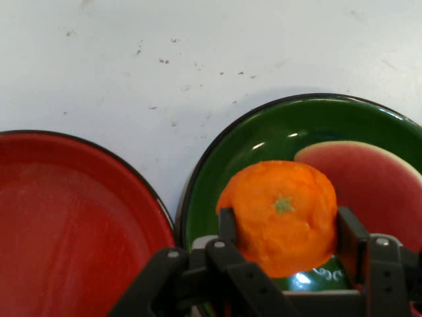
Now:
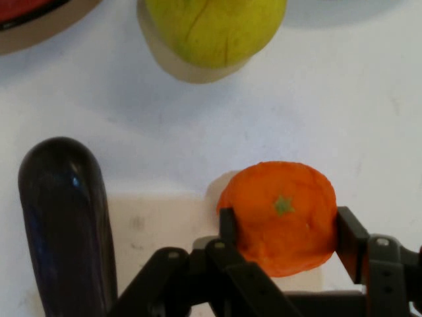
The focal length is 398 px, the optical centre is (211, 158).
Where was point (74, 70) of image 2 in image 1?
out of view
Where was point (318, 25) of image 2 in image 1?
out of view
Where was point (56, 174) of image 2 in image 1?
out of view
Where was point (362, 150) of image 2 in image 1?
out of view
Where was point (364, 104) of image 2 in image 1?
out of view
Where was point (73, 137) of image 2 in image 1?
out of view
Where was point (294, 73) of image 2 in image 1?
out of view
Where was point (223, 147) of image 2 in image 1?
out of view
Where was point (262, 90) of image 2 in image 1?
out of view
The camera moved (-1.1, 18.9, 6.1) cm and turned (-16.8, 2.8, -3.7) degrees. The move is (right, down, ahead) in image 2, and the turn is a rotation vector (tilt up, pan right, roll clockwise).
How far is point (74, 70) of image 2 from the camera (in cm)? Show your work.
Same point in image 1: out of view, so can't triangulate
Depth by eye ≈ 24.8 cm
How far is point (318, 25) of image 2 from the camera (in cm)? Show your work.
Same point in image 1: out of view, so can't triangulate
Depth by eye ≈ 26.1 cm
